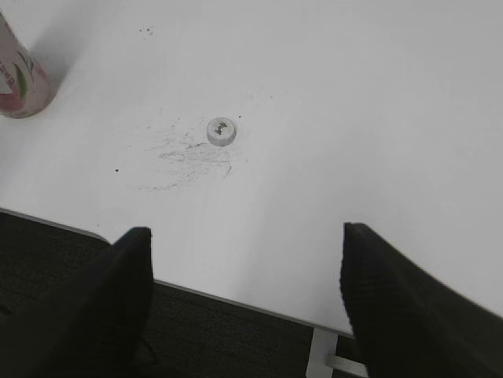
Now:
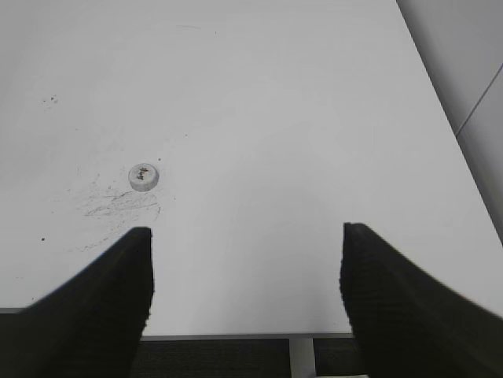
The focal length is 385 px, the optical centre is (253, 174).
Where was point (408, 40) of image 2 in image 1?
out of view
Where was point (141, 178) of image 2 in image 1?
[219, 132]
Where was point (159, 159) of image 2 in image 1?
[240, 116]
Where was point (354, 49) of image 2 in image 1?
[479, 37]
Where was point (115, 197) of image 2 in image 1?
[190, 145]
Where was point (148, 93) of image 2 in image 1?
[242, 44]
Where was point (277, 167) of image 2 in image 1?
[360, 153]
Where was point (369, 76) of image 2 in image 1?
[489, 73]
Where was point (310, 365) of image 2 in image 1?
[333, 343]
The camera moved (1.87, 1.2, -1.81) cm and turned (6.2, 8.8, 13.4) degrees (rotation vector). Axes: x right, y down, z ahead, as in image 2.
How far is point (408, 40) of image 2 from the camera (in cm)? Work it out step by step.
Same point in image 1: out of view, so can't triangulate
Estimated depth ≈ 58.0 cm
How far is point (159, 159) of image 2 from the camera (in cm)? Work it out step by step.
Same point in image 1: (240, 116)
Lens distortion: small
Without the rotation = (240, 116) rotated by (-6.2, -8.8, -13.4) degrees = (172, 169)
Disparity in x = 172 − 159 = 13 px
Pixels from centre = 172 − 253 = -81 px
Depth = (focal length × move right − pixels from centre × move ahead) / disparity = (385 × 1.87 − (-81) × (-1.81)) / 13 = (719.95 − 146.61) / 13 = 573.34 / 13 = 44.1 cm
